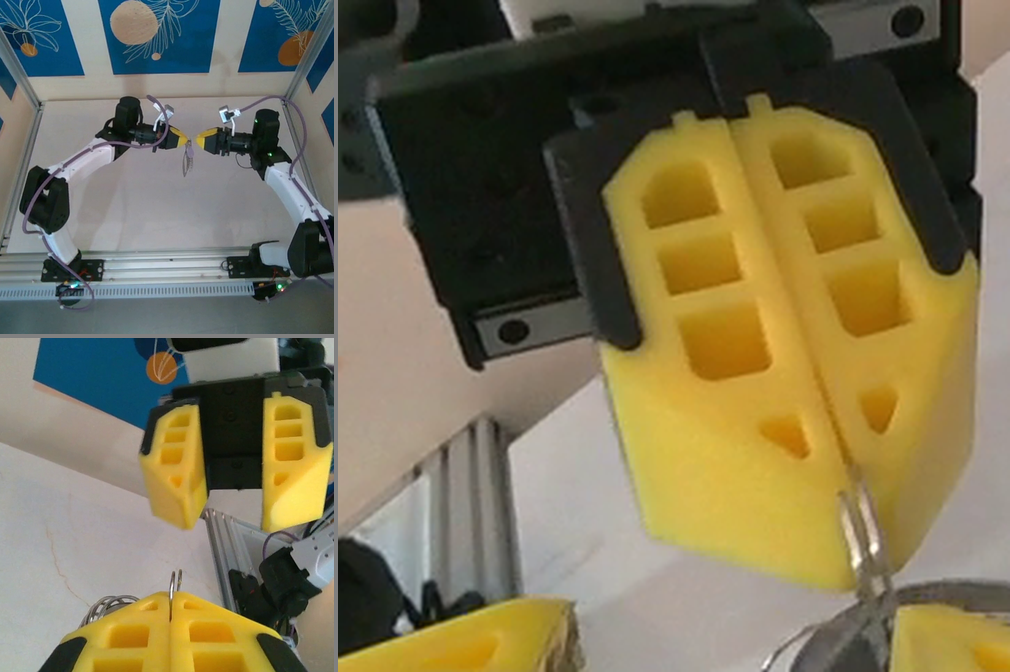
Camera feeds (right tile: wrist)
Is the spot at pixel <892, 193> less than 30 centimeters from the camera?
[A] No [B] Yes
B
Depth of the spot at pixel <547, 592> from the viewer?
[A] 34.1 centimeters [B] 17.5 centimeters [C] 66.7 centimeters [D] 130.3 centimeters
C
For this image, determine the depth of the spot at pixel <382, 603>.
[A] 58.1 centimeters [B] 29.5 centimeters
A
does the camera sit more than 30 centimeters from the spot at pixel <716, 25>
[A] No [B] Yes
A
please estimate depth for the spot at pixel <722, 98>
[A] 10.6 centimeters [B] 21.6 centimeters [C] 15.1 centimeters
C
